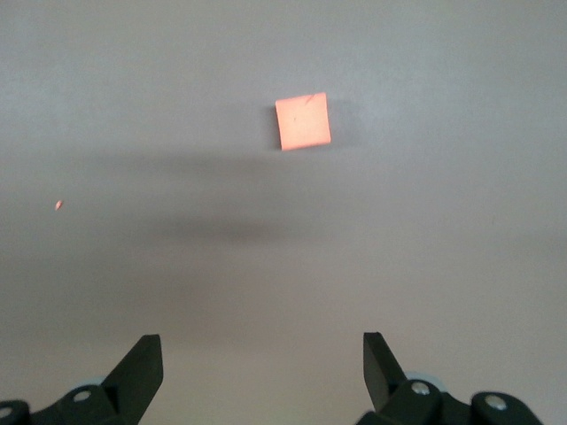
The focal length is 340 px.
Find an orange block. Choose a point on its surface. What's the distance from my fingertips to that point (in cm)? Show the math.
Where the fingertips would meet: at (263, 338), depth ≈ 16.4 cm
Orange block: at (302, 115), depth ≈ 42.6 cm
Forward = object depth - fingertip depth = 42.6 - 16.4 = 26.2 cm
Right of the fingertips ≈ 3.2 cm
Down from the fingertips ≈ -18.2 cm
Straight-line distance = sqrt(forward^2 + right^2 + down^2) = sqrt(26.2^2 + 3.2^2 + (-18.2)^2) = 32.1 cm
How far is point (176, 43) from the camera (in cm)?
45.7
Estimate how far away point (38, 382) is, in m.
0.593
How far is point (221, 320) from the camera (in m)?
0.555
